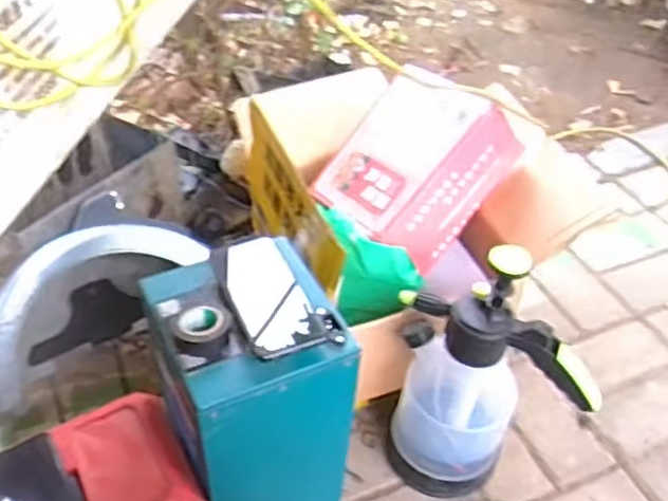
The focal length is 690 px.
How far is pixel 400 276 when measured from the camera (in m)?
0.865

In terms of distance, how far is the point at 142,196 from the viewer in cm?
112.8

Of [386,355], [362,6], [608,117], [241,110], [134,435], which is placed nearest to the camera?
[134,435]

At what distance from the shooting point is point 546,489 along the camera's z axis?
88.7 centimetres

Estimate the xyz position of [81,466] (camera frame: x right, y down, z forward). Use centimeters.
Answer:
(-27.0, 23.1, 69.8)

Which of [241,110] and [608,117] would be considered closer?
[241,110]

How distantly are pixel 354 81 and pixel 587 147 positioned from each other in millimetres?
561

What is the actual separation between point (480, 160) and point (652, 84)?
2.878 ft

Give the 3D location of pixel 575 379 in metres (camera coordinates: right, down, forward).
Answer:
(0.251, 0.137, 0.729)

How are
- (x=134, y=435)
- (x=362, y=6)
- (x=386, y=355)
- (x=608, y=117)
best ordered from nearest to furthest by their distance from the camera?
1. (x=134, y=435)
2. (x=386, y=355)
3. (x=608, y=117)
4. (x=362, y=6)

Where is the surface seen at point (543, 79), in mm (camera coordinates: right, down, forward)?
(454, -369, 1576)

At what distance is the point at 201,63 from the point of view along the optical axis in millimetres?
1533

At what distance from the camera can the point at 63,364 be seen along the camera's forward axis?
0.984 metres

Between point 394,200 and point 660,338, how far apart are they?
496 millimetres

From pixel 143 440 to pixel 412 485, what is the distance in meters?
0.354

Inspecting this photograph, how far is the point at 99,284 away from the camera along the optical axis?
40.02 inches

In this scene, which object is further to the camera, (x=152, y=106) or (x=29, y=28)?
(x=152, y=106)

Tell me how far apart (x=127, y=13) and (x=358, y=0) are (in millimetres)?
1202

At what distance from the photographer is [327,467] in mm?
782

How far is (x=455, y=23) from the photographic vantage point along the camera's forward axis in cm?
177.4

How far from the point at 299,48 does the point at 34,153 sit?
0.890m

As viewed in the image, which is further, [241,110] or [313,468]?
[241,110]

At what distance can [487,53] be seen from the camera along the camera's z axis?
166.3 cm
